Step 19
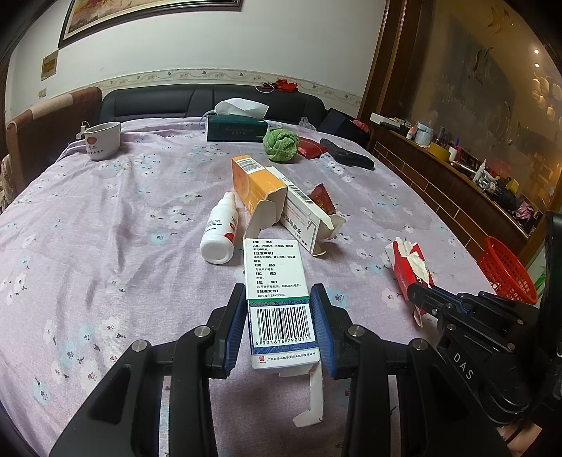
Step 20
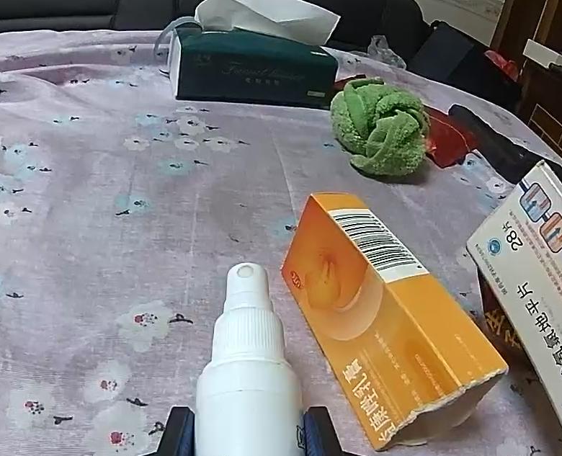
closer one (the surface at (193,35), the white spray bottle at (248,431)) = the white spray bottle at (248,431)
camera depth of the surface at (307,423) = 10.5 cm
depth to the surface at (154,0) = 122.5 cm
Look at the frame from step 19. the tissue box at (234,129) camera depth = 45.3 cm
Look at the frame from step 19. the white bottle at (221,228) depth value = 18.4 cm
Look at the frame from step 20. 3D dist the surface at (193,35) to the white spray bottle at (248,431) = 36.3 cm
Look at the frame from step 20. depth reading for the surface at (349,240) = 16.8 cm
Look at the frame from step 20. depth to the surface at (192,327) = 17.4 cm
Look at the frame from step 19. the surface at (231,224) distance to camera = 19.7 cm
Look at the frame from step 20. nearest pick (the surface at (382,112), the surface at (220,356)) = the surface at (220,356)
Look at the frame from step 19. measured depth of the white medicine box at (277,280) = 11.6 cm
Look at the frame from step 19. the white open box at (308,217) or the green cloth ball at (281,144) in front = the white open box
